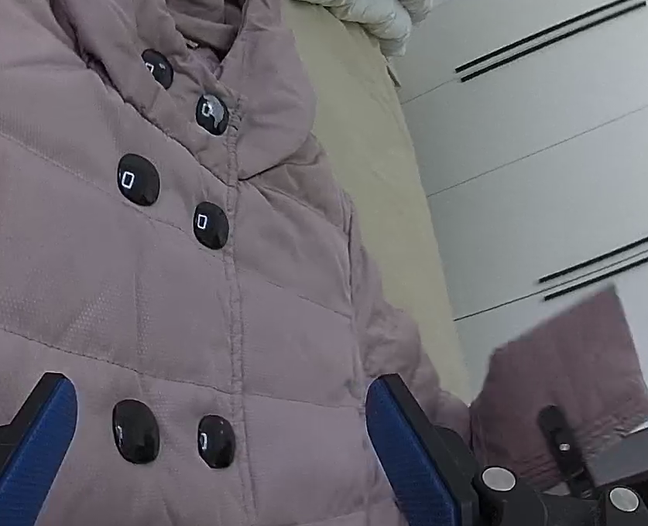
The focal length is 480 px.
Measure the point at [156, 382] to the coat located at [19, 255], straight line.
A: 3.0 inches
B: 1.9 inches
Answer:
A: 3.0 inches
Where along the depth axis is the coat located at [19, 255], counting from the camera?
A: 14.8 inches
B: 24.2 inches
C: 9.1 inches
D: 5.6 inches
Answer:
D: 5.6 inches
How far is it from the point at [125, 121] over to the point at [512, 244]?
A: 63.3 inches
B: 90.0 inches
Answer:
A: 63.3 inches
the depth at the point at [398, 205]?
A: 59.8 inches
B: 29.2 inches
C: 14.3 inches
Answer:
B: 29.2 inches
